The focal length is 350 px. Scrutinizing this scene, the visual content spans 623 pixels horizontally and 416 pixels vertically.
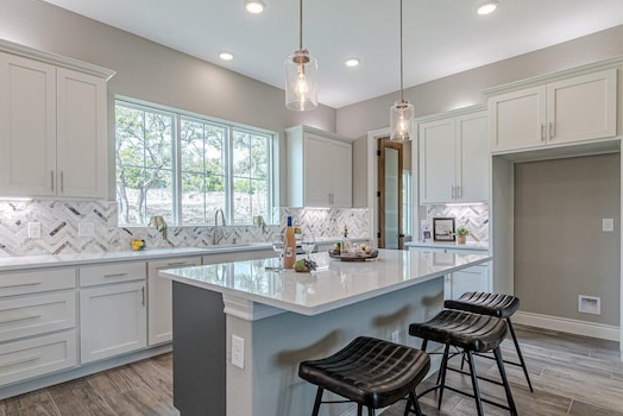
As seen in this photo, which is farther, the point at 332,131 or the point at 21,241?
the point at 332,131

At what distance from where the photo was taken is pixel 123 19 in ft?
10.8

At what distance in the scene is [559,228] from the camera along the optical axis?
13.0 ft

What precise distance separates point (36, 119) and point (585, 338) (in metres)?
5.44

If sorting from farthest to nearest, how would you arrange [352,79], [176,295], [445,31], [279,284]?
[352,79] > [445,31] > [176,295] > [279,284]

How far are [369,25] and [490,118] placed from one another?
160 centimetres

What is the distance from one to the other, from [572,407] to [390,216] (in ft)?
12.1

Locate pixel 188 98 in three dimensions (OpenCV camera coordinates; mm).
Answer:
(-1389, -1229, 3970)

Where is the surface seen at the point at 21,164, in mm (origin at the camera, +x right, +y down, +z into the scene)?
(-2193, -325, 2611)

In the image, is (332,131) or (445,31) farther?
(332,131)

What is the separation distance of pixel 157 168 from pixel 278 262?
2.19 meters

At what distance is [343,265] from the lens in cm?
232

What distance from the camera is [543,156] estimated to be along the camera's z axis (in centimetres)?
388

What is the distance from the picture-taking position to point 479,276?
12.6 ft

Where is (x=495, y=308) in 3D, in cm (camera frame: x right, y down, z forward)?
(120, 66, 233)

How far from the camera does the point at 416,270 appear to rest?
79.8 inches

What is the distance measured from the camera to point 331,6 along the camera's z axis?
3167 mm

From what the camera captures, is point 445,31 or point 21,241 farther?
point 445,31

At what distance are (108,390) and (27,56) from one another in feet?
8.44

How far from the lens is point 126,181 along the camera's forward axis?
11.6 feet

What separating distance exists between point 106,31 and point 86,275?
2.32 m

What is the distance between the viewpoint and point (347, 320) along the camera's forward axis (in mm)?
2016

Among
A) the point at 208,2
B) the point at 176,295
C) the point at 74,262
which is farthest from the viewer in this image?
the point at 208,2
